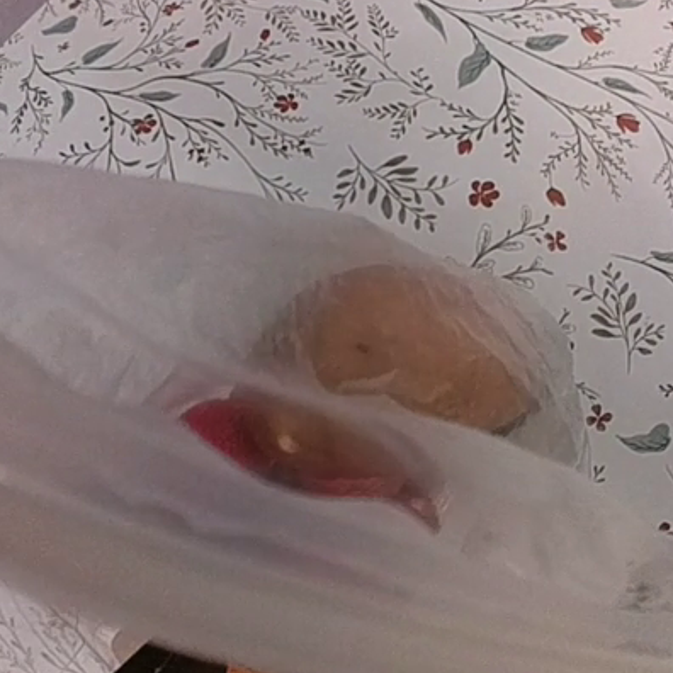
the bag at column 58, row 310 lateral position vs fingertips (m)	left by 0.185
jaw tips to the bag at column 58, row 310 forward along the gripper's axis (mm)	184
